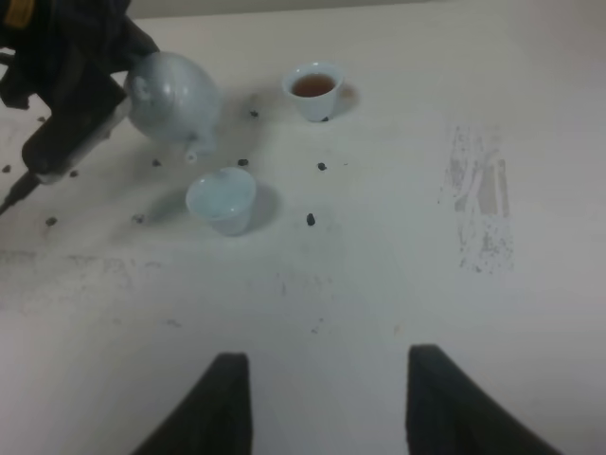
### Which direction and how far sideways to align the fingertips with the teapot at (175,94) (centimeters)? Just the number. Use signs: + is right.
-9.3

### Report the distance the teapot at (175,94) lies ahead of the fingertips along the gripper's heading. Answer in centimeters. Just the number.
31.4

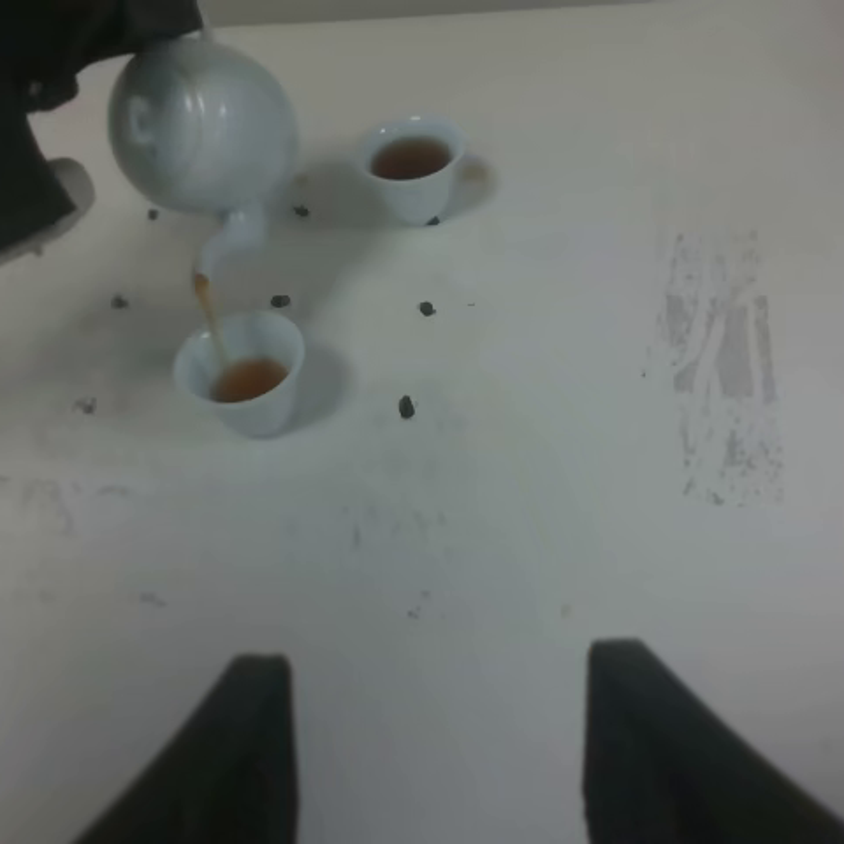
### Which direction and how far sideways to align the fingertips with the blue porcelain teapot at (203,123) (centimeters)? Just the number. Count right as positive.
-7.4

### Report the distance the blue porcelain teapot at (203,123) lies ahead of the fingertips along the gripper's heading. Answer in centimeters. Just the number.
32.1

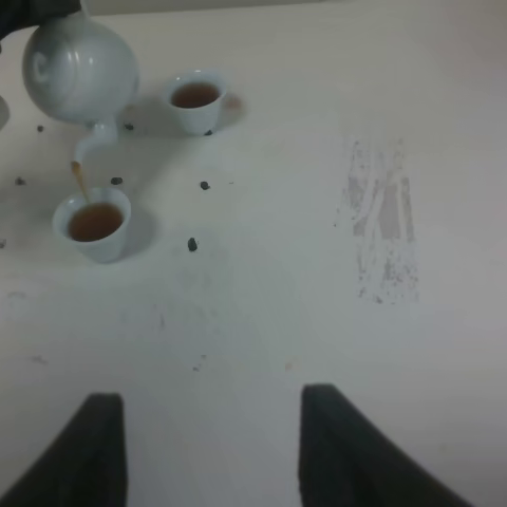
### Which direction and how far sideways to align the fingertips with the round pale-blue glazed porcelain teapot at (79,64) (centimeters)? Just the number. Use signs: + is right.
-7.0

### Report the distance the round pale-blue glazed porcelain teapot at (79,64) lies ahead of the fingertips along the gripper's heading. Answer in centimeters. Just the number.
33.2

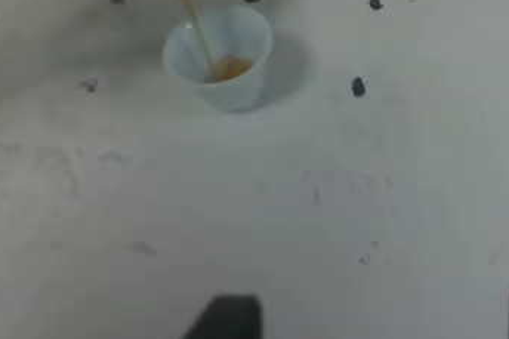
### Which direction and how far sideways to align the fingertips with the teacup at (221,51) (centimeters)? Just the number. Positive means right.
-7.1

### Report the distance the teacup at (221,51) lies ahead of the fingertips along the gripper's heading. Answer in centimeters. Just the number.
36.6

